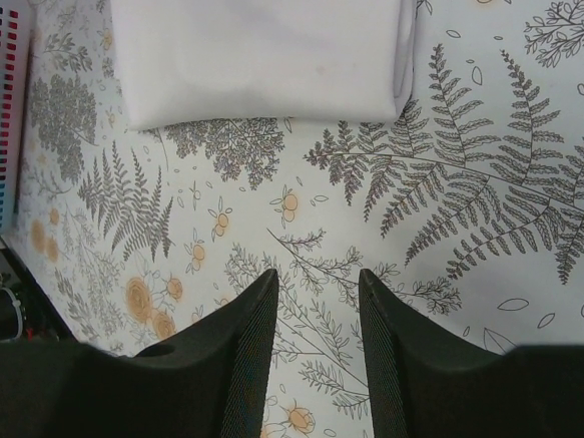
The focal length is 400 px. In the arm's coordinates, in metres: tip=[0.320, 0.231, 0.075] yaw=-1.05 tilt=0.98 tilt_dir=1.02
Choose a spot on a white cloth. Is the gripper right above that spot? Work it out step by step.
White cloth: at (207, 49)
Going straight down, the gripper lands at: (388, 259)
Error right in the image ≈ -0.100 m
Error up in the image ≈ 0.117 m
Image right, in the arm's axes = (cos(yaw), sin(yaw)) = (cos(-1.05), sin(-1.05)) = (0.498, -0.867)
Image up, in the arm's axes = (-sin(yaw), cos(yaw)) = (0.867, 0.498)
Move = error right × image right + error up × image up = -0.100 × (0.498, -0.867) + 0.117 × (0.867, 0.498) = (0.052, 0.145) m
Goal = tip + move = (0.320, 0.231) + (0.052, 0.145) = (0.372, 0.376) m
Distance to move = √(0.052² + 0.145²) = 0.154 m
Lined up (within 0.02 m)? 0.154 ≥ 0.02, so no
